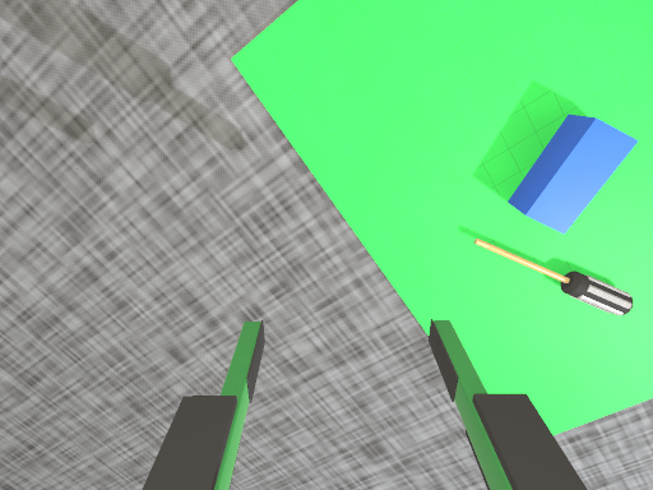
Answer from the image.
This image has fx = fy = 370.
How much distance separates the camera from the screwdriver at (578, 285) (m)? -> 0.261 metres.
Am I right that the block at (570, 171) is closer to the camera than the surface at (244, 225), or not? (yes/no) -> Yes.
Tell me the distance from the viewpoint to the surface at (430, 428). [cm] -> 35.1 centimetres.
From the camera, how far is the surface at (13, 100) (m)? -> 0.251 metres.
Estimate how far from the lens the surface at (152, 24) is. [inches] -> 9.0 inches.
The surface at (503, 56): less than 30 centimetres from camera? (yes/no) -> Yes.
